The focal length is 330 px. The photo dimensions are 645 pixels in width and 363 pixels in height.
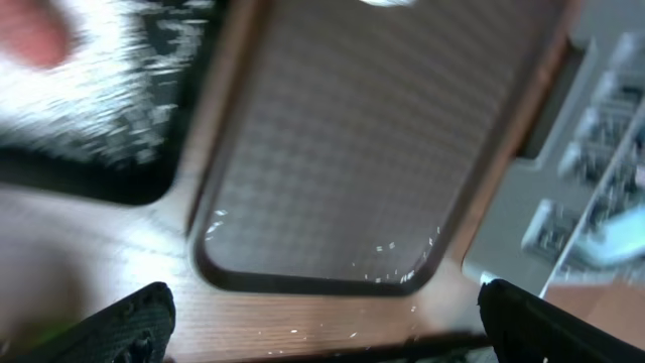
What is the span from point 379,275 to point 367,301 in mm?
38

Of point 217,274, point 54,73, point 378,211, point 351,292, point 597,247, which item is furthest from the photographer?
point 597,247

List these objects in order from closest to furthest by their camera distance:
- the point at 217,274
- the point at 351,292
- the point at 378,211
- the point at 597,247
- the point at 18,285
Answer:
the point at 18,285 → the point at 217,274 → the point at 378,211 → the point at 351,292 → the point at 597,247

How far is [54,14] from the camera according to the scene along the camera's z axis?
0.545 ft

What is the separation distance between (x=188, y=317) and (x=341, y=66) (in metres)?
0.250

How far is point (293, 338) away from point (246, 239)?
14.5 cm

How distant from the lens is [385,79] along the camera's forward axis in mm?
287

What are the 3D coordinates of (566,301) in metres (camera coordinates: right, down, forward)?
(0.519, 0.257, 0.694)

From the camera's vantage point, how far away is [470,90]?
0.339 metres

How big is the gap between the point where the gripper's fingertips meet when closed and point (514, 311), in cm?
4.9

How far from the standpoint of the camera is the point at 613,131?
343 mm

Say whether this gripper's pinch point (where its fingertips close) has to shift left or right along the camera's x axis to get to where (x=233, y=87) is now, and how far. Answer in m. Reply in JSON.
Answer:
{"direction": "left", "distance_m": 0.064}

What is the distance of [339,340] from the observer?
0.392m

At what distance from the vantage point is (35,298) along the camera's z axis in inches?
8.81

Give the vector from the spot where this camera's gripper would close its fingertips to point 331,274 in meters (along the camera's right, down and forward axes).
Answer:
(0.007, 0.063, 0.247)

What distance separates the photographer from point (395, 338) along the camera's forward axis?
44.5 cm

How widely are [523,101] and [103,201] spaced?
1.422ft

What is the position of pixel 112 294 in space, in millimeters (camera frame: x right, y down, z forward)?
(-162, 86, 247)

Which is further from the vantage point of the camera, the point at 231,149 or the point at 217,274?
the point at 217,274

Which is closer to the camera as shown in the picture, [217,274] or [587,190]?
[217,274]

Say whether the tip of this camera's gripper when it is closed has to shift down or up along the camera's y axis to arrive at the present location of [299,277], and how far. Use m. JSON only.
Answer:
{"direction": "down", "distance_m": 0.061}

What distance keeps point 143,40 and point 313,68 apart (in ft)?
0.382

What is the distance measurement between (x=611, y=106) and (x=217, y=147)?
0.406m

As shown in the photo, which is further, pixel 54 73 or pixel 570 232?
pixel 570 232

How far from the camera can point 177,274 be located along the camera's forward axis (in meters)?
0.266

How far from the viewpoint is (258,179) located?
0.266 m

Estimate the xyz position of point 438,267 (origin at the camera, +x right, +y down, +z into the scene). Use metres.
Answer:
(0.150, 0.113, 0.430)
